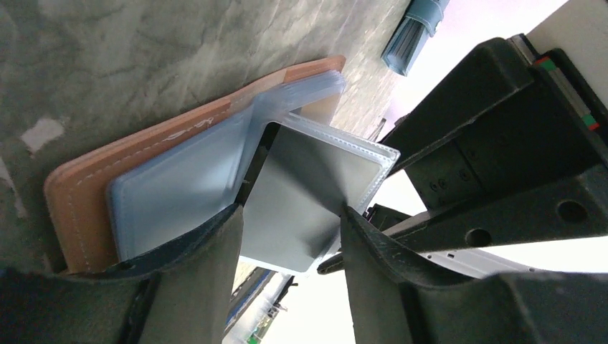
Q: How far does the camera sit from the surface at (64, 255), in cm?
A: 8.2 centimeters
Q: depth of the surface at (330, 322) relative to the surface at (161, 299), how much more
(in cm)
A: 78.7 centimeters
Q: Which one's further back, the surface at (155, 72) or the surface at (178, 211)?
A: the surface at (178, 211)
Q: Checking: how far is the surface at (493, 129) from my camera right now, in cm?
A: 12.5 centimeters
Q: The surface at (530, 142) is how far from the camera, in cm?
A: 11.5 centimeters
